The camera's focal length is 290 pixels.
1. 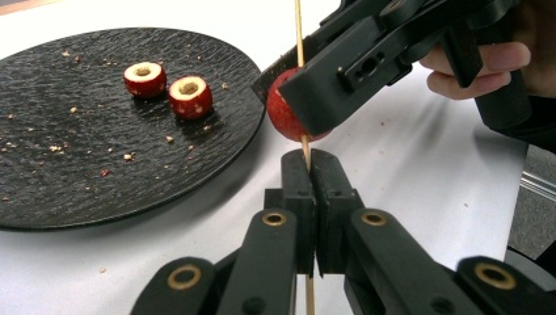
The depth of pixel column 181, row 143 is 18.5 cm.
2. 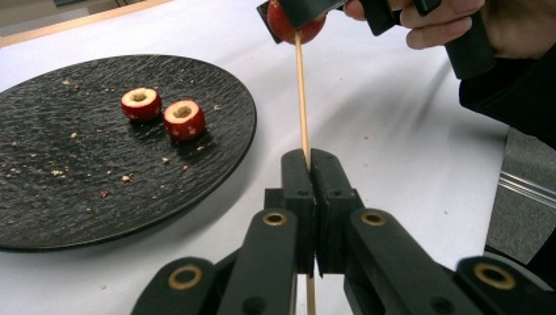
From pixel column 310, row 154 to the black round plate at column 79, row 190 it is 15.3 cm.
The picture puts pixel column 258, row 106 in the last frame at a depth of 26.6 cm.
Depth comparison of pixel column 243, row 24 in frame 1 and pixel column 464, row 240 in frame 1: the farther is pixel column 243, row 24 in frame 1.
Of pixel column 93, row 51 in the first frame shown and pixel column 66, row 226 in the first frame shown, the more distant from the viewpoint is pixel column 93, row 51 in the first frame shown.
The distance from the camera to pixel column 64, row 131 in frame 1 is 18.7 cm.
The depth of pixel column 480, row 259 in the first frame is 6.0 cm.
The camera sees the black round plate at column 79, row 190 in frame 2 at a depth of 17.6 cm.
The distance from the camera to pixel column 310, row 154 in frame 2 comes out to 10.8 cm.
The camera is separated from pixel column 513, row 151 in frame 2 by 120.3 cm.
